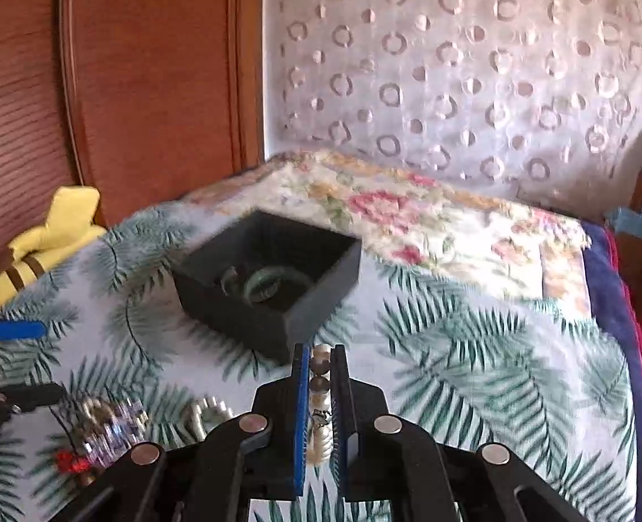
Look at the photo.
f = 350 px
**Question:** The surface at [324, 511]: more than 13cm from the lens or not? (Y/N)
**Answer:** Y

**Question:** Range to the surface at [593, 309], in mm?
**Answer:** The surface at [593, 309] sits about 727mm away.

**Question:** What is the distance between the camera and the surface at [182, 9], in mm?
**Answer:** It's roughly 868mm from the lens.

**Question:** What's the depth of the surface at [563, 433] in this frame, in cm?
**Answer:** 19.9cm or so.

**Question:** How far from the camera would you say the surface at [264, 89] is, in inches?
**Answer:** About 86.6in.

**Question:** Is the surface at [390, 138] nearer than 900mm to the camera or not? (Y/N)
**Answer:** N

